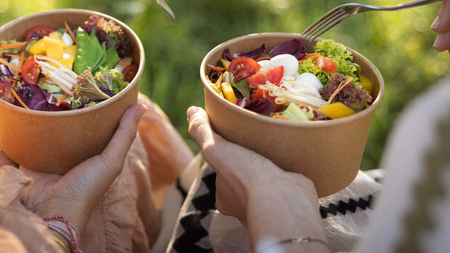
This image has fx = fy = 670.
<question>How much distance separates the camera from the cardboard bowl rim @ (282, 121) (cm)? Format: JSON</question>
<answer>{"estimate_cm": 48.8}</answer>
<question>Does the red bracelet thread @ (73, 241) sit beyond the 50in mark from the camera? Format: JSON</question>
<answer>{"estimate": false}</answer>
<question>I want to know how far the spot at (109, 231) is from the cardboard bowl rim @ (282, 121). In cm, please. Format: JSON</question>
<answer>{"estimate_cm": 20.8}</answer>
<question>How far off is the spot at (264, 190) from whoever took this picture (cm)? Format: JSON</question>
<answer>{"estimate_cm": 48.4}</answer>
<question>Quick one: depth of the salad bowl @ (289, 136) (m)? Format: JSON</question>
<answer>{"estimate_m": 0.496}</answer>
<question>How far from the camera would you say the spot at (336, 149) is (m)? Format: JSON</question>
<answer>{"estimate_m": 0.505}</answer>
